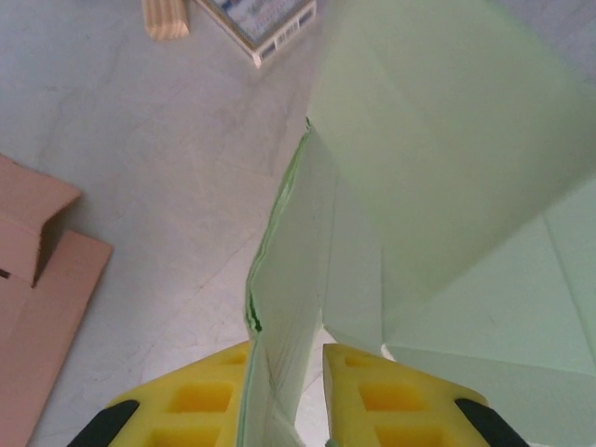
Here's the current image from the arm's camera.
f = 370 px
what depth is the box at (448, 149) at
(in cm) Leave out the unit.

24.9

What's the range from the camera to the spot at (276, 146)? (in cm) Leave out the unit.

26.6

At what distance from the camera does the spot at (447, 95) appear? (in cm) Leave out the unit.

25.5

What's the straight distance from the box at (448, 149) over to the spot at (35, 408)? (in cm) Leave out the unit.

33.4

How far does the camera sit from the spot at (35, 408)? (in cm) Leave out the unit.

24.9

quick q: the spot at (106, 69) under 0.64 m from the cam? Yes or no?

yes

